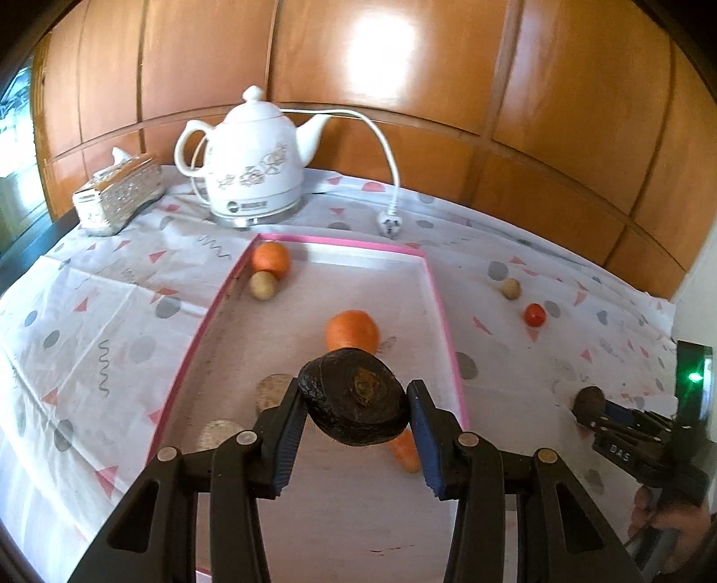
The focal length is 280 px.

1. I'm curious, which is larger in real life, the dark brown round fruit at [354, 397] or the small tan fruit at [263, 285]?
dark brown round fruit
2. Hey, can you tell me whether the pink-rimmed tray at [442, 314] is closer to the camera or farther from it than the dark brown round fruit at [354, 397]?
farther
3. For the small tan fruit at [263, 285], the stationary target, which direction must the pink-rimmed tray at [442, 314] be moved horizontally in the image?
left
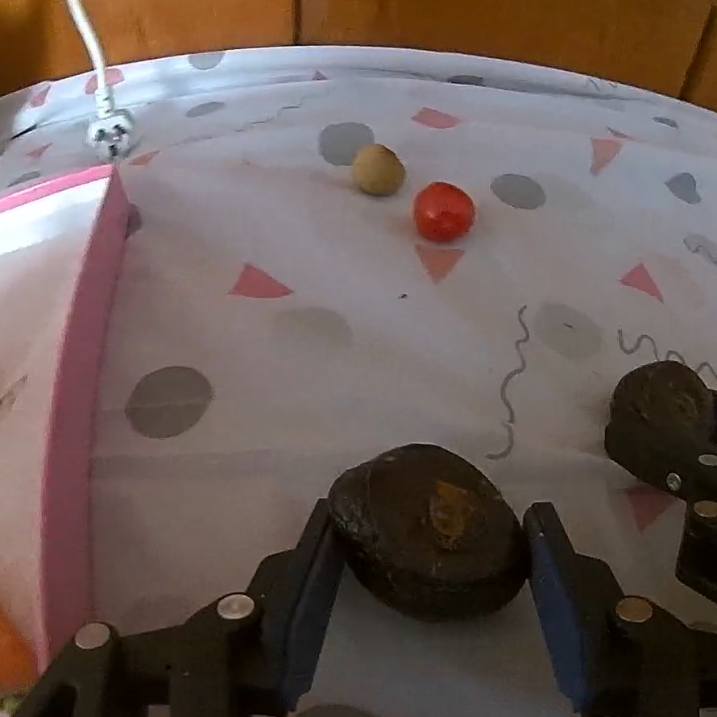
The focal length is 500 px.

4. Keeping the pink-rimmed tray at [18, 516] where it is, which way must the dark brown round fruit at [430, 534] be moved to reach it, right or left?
left
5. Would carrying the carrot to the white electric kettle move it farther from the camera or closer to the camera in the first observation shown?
farther
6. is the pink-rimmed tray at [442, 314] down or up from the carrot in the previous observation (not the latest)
up
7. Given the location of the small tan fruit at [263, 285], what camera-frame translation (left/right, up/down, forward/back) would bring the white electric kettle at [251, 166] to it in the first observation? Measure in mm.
right: 48, down: 157, back: 58
